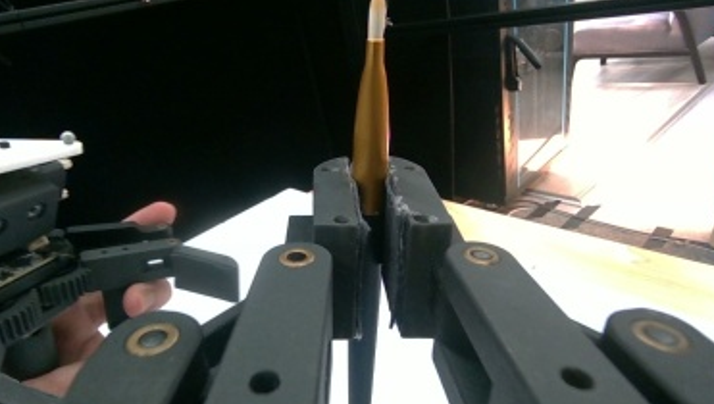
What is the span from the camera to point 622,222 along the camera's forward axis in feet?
5.024

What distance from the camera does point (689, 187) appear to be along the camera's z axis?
5.358 feet

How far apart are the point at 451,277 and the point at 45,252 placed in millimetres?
200

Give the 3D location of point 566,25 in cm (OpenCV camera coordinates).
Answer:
(83.8, -70.4, 170.9)

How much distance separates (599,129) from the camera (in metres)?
2.298

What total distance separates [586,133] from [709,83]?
38.89 inches

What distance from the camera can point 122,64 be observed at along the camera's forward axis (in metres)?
1.031

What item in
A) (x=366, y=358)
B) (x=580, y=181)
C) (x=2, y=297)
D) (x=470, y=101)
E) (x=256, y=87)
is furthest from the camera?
(x=580, y=181)

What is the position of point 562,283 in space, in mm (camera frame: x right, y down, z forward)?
(177, 71, 364)

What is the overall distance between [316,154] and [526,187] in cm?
90.7

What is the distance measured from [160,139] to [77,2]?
0.359 metres

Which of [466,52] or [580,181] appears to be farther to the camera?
[580,181]

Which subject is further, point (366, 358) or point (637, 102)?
point (637, 102)

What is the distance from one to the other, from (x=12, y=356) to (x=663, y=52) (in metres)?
3.409

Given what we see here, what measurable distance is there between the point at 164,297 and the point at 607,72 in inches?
147.74

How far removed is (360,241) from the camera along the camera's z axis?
0.281ft

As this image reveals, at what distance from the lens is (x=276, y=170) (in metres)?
1.415

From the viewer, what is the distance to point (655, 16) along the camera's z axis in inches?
103.11

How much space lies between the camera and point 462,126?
1458 mm

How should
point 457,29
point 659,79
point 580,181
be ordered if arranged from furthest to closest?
1. point 659,79
2. point 580,181
3. point 457,29

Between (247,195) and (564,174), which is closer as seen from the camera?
(247,195)

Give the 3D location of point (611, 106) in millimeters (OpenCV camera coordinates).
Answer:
(1527, -572, 2572)

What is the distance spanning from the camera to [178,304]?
44.2 cm
